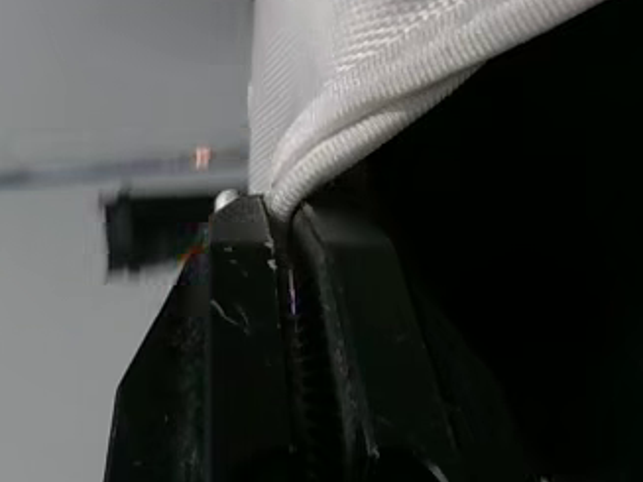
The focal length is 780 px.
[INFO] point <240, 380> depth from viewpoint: 63 mm.
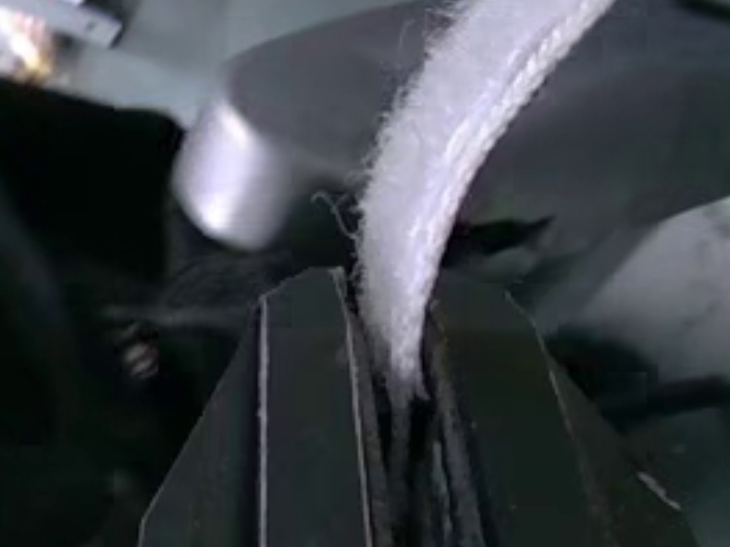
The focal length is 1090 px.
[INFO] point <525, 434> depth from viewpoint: 73 mm.
